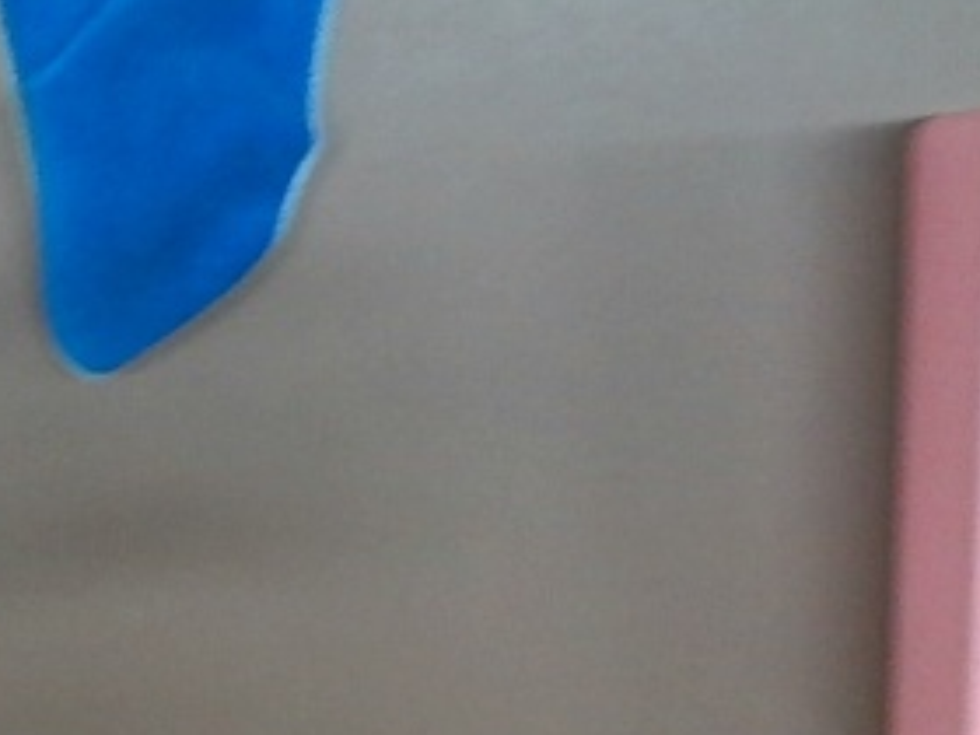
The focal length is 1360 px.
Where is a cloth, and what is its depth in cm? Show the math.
Location: (173, 113)
Edges: (24, 148), (321, 96)
Size in the image = √((321 − 24)² + (148 − 96)²) = 302 px
Physical size ≈ 12.6 cm
Depth = focal length × physical size / size in the image = 1360 × 12.6 / 302 = 56.7 cm
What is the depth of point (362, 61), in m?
0.559
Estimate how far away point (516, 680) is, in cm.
62.5
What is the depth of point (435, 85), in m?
0.560
